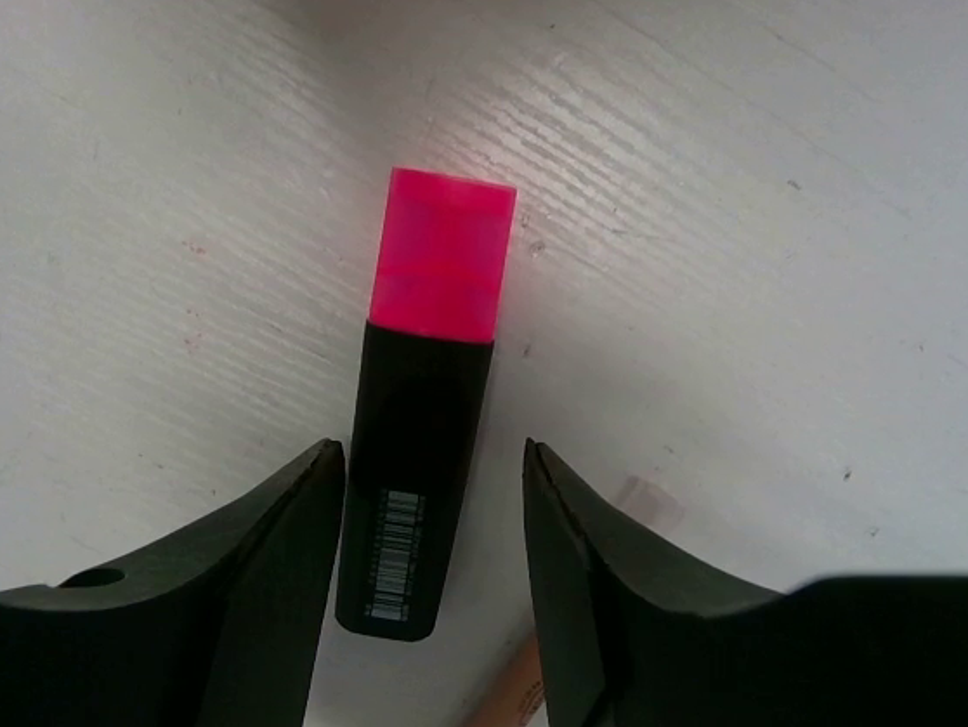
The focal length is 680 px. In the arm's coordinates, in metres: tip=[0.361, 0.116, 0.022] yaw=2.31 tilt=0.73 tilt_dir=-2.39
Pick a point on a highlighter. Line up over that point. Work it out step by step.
Highlighter: pixel (425, 460)
Where the gripper would land: (431, 458)
Gap right in the picture ≈ -0.001 m
Gap up in the picture ≈ 0.000 m
Picture right, in the arm's axes = (cos(yaw), sin(yaw)) = (cos(2.31), sin(2.31)) = (-0.674, 0.739)
Picture up, in the arm's axes = (-sin(yaw), cos(yaw)) = (-0.739, -0.674)
Move = gap right * picture right + gap up * picture up = -0.001 * (-0.674, 0.739) + 0.000 * (-0.739, -0.674) = (0.001, -0.001) m
Target = tip + move = (0.361, 0.116) + (0.001, -0.001) = (0.362, 0.115) m
Distance to move = sqrt(0.001^2 + (-0.001)^2) = 0.001 m
Lined up already (within 0.02 m)? 0.001 < 0.02, so yes
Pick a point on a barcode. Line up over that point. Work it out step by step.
Barcode: pixel (398, 556)
Where the gripper would land: (431, 458)
Gap right in the picture ≈ -0.007 m
Gap up in the picture ≈ -0.023 m
Picture right, in the arm's axes = (cos(yaw), sin(yaw)) = (cos(2.31), sin(2.31)) = (-0.674, 0.739)
Picture up, in the arm's axes = (-sin(yaw), cos(yaw)) = (-0.739, -0.674)
Move = gap right * picture right + gap up * picture up = -0.007 * (-0.674, 0.739) + (-0.023) * (-0.739, -0.674) = (0.022, 0.010) m
Target = tip + move = (0.361, 0.116) + (0.022, 0.010) = (0.383, 0.126) m
Distance to move = sqrt(0.022^2 + 0.010^2) = 0.024 m
Lined up already (within 0.02 m)? 0.024 >= 0.02, so no
